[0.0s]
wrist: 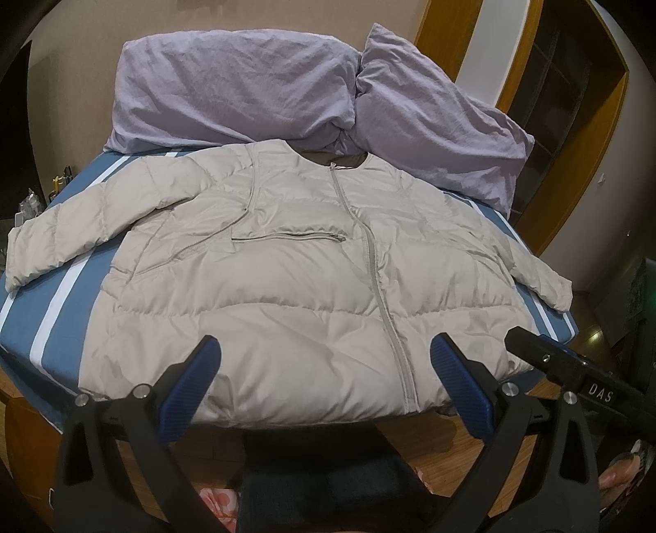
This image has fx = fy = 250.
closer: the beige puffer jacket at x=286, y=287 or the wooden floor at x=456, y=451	beige puffer jacket
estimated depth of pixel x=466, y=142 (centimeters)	54.7
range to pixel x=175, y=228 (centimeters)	26.2
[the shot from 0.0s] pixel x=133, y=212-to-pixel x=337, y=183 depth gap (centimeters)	19.6
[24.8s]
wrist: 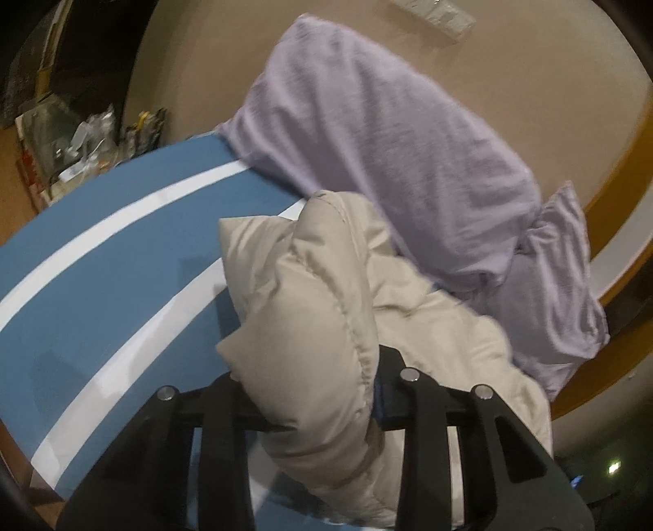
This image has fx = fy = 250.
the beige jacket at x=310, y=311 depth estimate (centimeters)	7.8
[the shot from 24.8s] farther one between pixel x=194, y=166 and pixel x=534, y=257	pixel x=534, y=257
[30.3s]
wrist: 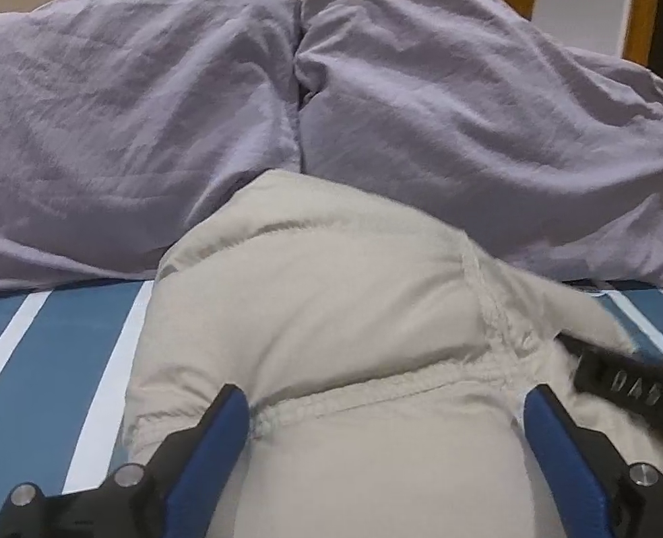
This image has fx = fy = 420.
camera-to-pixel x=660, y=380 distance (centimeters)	10.7
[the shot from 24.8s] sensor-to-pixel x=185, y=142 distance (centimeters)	34.7
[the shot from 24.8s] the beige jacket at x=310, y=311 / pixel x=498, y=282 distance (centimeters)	50.7
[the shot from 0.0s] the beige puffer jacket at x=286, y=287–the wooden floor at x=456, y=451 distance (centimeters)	101.5
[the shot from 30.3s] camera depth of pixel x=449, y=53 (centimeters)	34.7
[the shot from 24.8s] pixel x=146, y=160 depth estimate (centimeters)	27.5
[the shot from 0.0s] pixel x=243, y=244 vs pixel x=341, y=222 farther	pixel x=341, y=222
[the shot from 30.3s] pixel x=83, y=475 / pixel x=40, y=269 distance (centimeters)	23.7
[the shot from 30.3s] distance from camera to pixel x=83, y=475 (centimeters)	19.5
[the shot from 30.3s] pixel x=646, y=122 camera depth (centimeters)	41.9
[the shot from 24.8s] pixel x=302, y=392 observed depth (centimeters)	7.0
